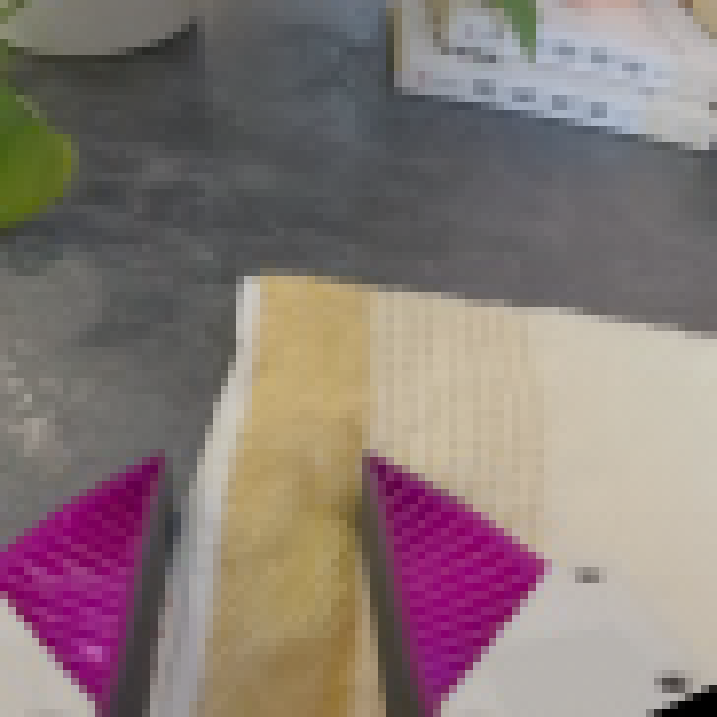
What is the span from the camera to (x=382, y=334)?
24.2 centimetres

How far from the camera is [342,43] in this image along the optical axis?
0.389 m

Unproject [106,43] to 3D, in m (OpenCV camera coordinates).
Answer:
(-0.137, -0.170, 0.331)

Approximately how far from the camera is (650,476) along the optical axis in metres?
0.224

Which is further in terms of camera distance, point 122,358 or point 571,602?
point 122,358

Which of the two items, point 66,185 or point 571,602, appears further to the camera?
point 66,185

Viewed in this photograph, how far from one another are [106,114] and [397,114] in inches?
6.03

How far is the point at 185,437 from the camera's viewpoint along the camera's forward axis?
0.218m

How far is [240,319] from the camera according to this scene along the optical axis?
0.237m

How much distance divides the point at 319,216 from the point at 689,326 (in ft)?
0.581

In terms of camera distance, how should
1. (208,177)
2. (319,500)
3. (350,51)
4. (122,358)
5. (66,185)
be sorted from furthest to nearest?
1. (350,51)
2. (208,177)
3. (66,185)
4. (122,358)
5. (319,500)

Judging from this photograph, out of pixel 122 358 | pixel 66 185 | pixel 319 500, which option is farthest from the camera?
pixel 66 185

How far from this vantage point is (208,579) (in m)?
0.180

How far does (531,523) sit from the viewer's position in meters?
0.207

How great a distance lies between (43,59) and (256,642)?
12.80 inches

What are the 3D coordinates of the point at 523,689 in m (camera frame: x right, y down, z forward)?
(0.024, 0.047, 0.085)

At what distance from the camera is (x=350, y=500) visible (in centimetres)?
20.1

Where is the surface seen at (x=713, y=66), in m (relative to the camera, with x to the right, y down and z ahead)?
(0.235, -0.168, 0.370)

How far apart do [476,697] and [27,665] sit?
0.060 metres

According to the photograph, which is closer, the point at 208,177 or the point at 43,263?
the point at 43,263

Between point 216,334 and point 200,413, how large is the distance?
0.034 metres

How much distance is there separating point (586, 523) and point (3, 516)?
179mm

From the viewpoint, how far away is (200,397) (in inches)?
8.97
